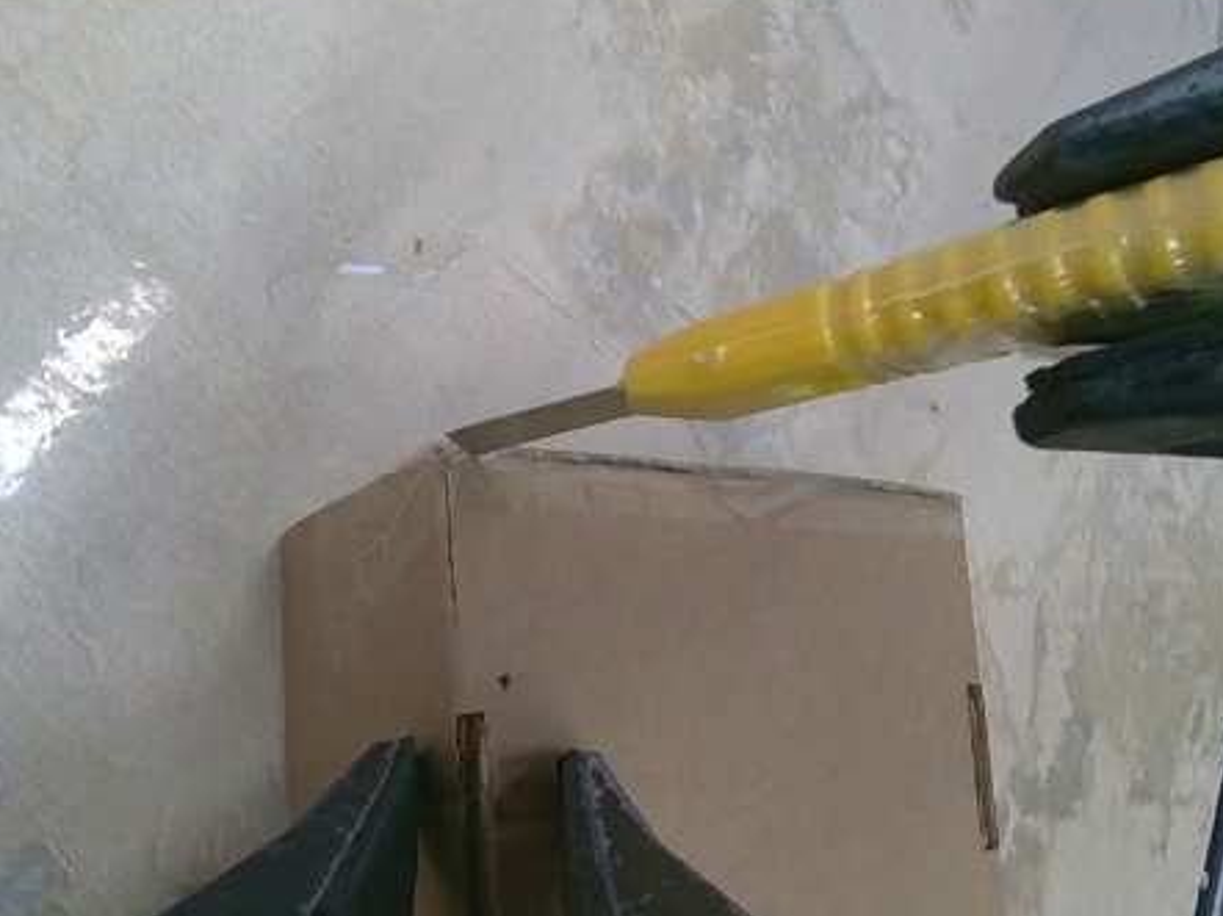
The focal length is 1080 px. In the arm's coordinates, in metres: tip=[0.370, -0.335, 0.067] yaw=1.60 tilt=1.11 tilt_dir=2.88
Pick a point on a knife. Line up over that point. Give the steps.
Knife: pixel (889, 319)
Going straight down, the gripper lands at: (486, 770)
Gap right in the image ≈ 0.000 m
Gap up in the image ≈ 0.036 m
Image right, in the arm's axes = (cos(yaw), sin(yaw)) = (cos(1.60), sin(1.60)) = (-0.029, 1.000)
Image up, in the arm's axes = (-sin(yaw), cos(yaw)) = (-1.000, -0.029)
Move = gap right · image right + gap up · image up = 0.000 · (-0.029, 1.000) + 0.036 · (-1.000, -0.029) = (-0.036, -0.001) m
Target = tip + move = (0.370, -0.335) + (-0.036, -0.001) = (0.334, -0.336) m
Distance to move = √((-0.036)² + (-0.001)²) = 0.036 m
Lined up before moving (within 0.02 m)? 0.036 ≥ 0.02, so no
